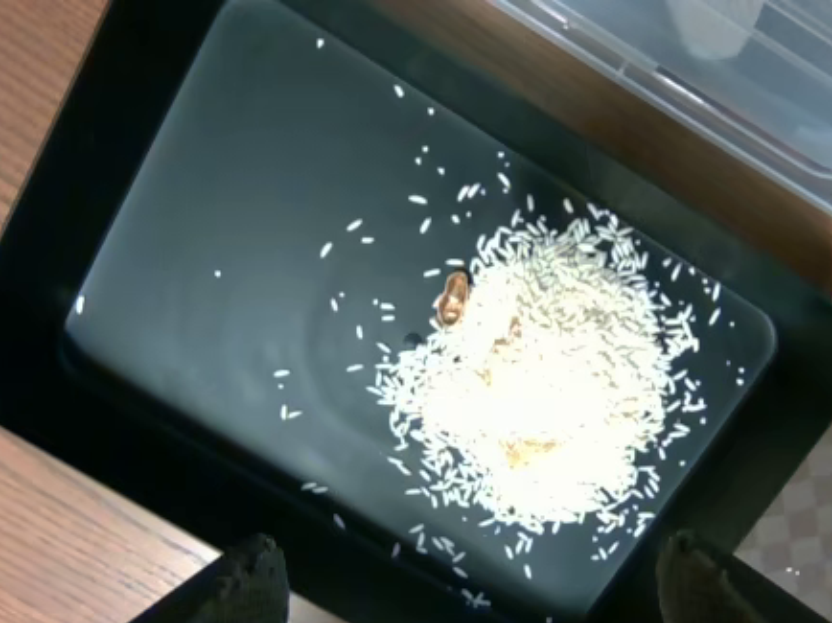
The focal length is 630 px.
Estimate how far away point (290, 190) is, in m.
0.238
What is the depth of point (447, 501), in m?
0.258
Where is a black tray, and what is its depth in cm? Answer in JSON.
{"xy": [131, 384], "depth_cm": 25.3}
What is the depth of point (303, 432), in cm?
25.5
